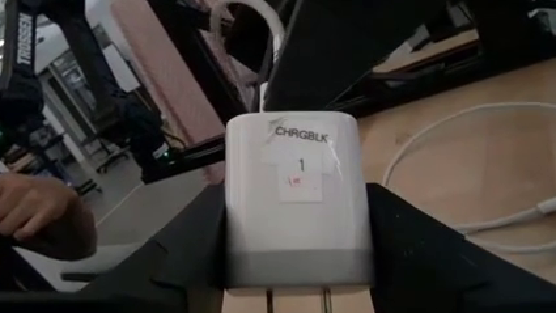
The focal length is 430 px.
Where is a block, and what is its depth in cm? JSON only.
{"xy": [295, 201], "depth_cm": 9.0}
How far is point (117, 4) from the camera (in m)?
2.559
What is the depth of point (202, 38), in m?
0.581
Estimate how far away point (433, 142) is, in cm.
36.7
